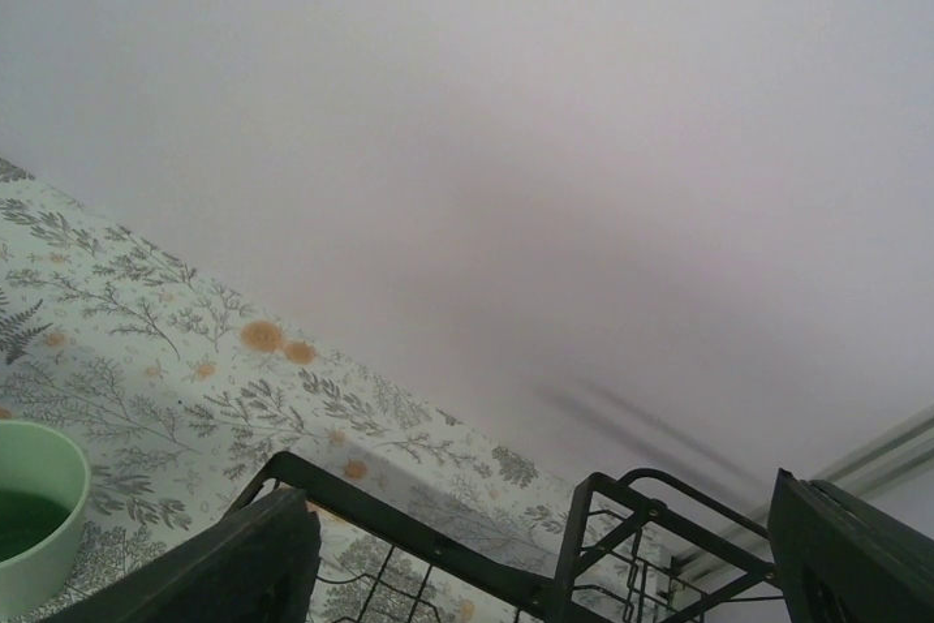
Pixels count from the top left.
<question>Relative to my fingertips, how far to the side is the mint-green handleless tumbler near column 38, row 463? Roughly is fine.</question>
<answer>left 32 cm</answer>
<question>Advance the TCP 10 cm along its approach direction: would it remain short of the mint-green handleless tumbler near column 38, row 463? Reply YES or NO.</question>
<answer>YES</answer>
